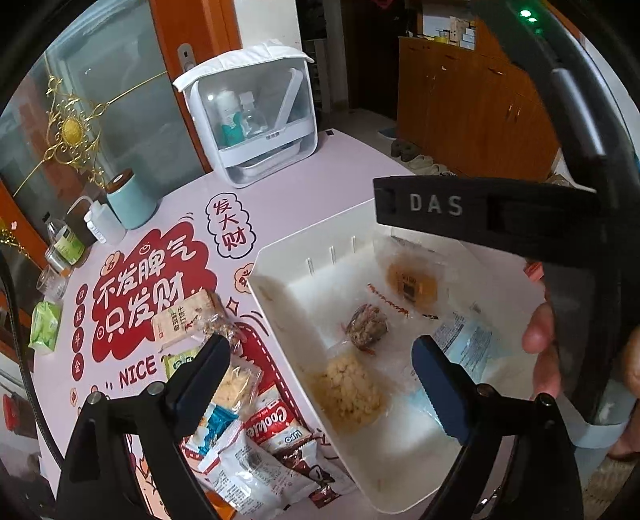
Seen from the camera, the spot at column 325, row 451 lies at a depth of 22.5 cm.
Ranking the spot at column 343, row 385 and the spot at column 458, row 99 by depth, the farther comes out as the spot at column 458, row 99.
Of the spot at column 399, row 305 and the spot at column 226, row 301, nearest the camera position is the spot at column 399, row 305.
The camera sees the spot at column 365, row 96 at a depth of 247.5 cm.
In the real scene, the spot at column 365, row 96 and the spot at column 226, row 301 are separated by 317.3 cm, point to point.
From where the picture was taken, the spot at column 525, row 282 is about 31.2 cm away.
The Euclidean distance from the spot at column 325, row 451 to the spot at column 458, row 99 measures 195.6 cm.
